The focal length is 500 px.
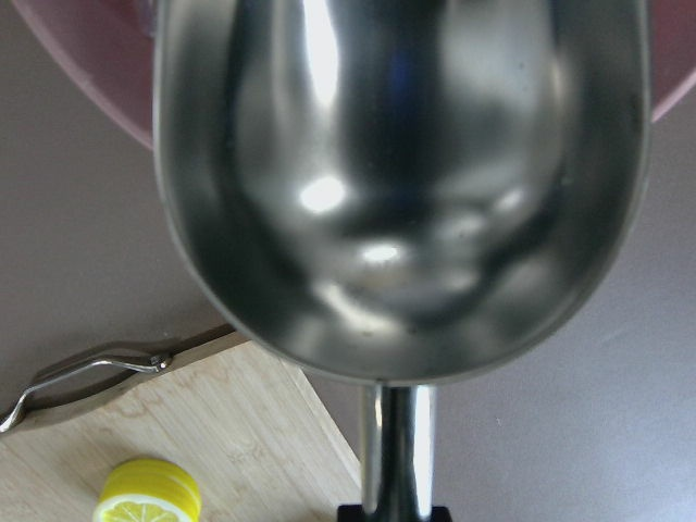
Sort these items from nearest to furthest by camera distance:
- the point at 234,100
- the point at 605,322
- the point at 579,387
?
the point at 234,100
the point at 605,322
the point at 579,387

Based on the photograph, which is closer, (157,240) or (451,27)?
(451,27)

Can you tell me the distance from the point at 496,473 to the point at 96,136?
0.310 metres

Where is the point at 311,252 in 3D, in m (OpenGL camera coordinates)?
(-0.008, 0.001, -0.112)

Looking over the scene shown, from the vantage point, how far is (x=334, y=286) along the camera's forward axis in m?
0.112

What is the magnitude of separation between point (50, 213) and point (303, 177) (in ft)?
0.622

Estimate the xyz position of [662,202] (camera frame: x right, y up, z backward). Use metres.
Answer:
(0.156, 0.028, -0.249)

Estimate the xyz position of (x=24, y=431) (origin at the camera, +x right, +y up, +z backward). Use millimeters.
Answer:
(-185, -98, -286)

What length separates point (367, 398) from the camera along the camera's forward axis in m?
0.109

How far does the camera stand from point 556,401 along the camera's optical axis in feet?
1.008

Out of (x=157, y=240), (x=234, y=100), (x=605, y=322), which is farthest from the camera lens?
(x=605, y=322)

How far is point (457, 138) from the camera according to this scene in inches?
4.54

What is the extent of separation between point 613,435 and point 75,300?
1.091ft

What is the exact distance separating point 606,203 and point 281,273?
72mm

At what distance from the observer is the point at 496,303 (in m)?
0.114

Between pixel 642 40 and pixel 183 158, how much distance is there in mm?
100

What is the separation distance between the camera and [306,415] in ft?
0.941

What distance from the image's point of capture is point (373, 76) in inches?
4.46

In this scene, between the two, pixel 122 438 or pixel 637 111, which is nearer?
pixel 637 111

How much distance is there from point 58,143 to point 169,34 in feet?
0.553

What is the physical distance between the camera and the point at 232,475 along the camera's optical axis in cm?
30.6

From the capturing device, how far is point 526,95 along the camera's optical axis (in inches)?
4.47

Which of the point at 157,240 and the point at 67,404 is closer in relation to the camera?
the point at 157,240
